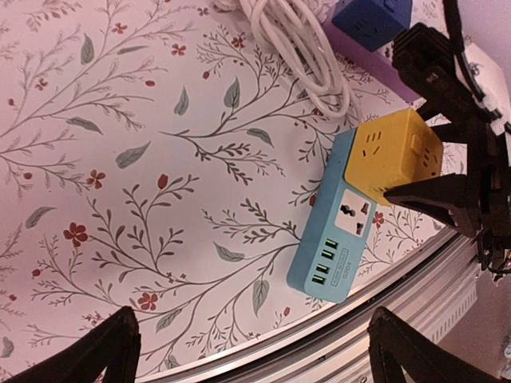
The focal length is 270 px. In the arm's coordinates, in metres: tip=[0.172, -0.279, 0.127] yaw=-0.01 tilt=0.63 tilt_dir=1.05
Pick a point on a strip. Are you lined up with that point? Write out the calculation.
Strip: pixel (335, 247)
Where the gripper would land if lowered vertically: (202, 269)
Error right in the image: about 0.104 m
Error up in the image: about 0.016 m
Image right, in the arm's axes = (cos(yaw), sin(yaw)) = (cos(-0.01), sin(-0.01)) = (1.000, -0.010)
Image up, in the arm's axes = (-sin(yaw), cos(yaw)) = (0.010, 1.000)
Move = error right * image right + error up * image up = 0.104 * (1.000, -0.010) + 0.016 * (0.010, 1.000) = (0.104, 0.015) m
Goal = tip + move = (0.172, -0.279) + (0.104, 0.015) = (0.276, -0.264) m
Distance to move = sqrt(0.104^2 + 0.015^2) = 0.105 m
Lined up (within 0.02 m)? 0.105 >= 0.02, so no
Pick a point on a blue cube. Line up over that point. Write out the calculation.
Blue cube: pixel (371, 16)
Where the gripper would land if lowered vertically: (202, 269)
Error right in the image: about 0.134 m
Error up in the image: about 0.224 m
Image right, in the arm's axes = (cos(yaw), sin(yaw)) = (cos(-0.01), sin(-0.01)) = (1.000, -0.010)
Image up, in the arm's axes = (-sin(yaw), cos(yaw)) = (0.010, 1.000)
Move = error right * image right + error up * image up = 0.134 * (1.000, -0.010) + 0.224 * (0.010, 1.000) = (0.136, 0.223) m
Goal = tip + move = (0.172, -0.279) + (0.136, 0.223) = (0.308, -0.056) m
Distance to move = sqrt(0.136^2 + 0.223^2) = 0.261 m
Lined up to begin with (within 0.02 m)? 0.261 >= 0.02, so no
